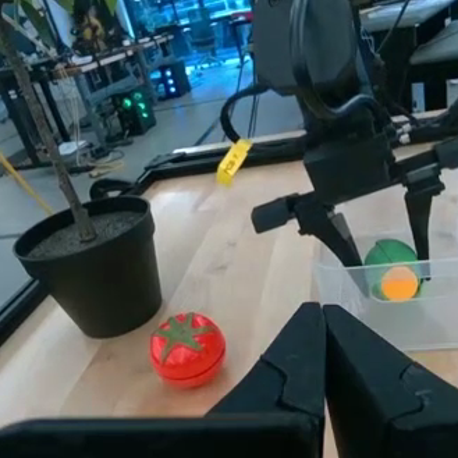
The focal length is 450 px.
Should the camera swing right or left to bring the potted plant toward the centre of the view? left
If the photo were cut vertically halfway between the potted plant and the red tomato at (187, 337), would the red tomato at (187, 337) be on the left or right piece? right
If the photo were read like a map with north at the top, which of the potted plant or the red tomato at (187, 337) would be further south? the red tomato
